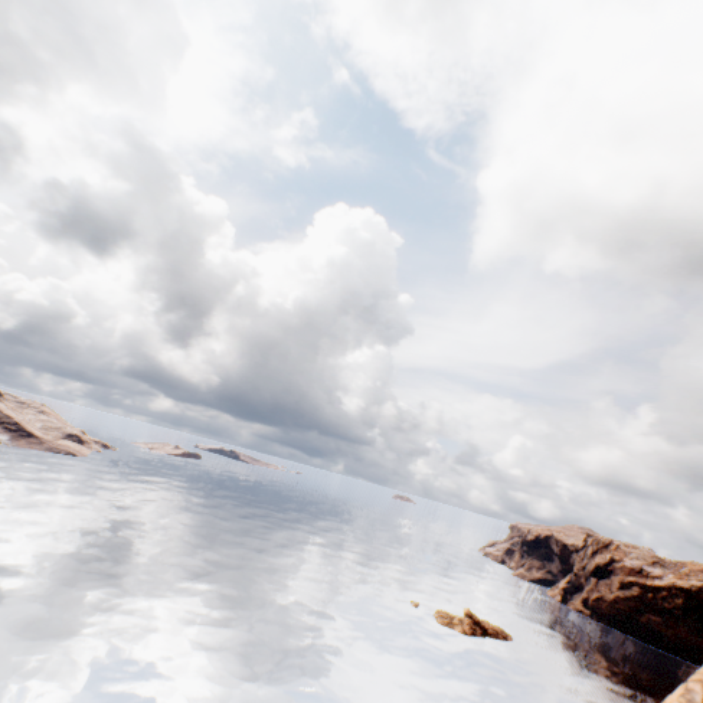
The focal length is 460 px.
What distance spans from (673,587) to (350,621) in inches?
2301

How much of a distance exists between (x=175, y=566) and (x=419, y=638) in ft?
96.0

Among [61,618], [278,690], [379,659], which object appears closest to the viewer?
[278,690]

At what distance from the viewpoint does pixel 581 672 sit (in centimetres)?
5286

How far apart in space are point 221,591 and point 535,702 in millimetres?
32712

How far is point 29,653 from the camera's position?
1109 inches

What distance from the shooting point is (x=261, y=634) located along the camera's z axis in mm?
40026

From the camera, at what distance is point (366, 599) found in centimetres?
5891

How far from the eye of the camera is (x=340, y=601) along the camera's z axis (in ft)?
182

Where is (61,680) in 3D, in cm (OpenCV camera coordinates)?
(-1753, 2008, 2631)

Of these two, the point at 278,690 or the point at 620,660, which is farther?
the point at 620,660

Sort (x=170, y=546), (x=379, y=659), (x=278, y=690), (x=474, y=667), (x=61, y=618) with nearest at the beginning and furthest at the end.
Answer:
1. (x=278, y=690)
2. (x=61, y=618)
3. (x=379, y=659)
4. (x=474, y=667)
5. (x=170, y=546)

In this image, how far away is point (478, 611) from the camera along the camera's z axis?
68257 millimetres

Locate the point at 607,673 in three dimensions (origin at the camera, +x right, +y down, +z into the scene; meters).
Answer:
(31.69, 40.45, 54.88)

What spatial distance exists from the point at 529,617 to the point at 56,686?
70762 mm

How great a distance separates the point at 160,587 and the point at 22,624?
582 inches

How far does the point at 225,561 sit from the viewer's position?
196 feet

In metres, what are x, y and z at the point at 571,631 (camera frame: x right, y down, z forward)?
(35.00, 45.35, 70.96)

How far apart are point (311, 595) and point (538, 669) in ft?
88.7

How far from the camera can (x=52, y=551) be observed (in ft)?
154

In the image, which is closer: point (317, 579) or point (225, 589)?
point (225, 589)

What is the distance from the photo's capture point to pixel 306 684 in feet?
109
